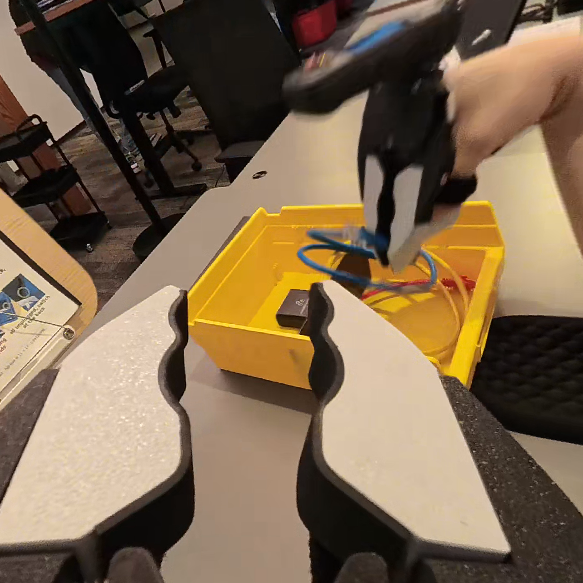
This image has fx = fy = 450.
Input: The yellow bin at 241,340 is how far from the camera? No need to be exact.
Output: 450 mm.
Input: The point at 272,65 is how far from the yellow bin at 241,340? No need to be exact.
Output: 1401 mm.
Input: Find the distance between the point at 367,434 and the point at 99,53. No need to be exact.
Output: 2914 mm.
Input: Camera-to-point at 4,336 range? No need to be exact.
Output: 408 mm.
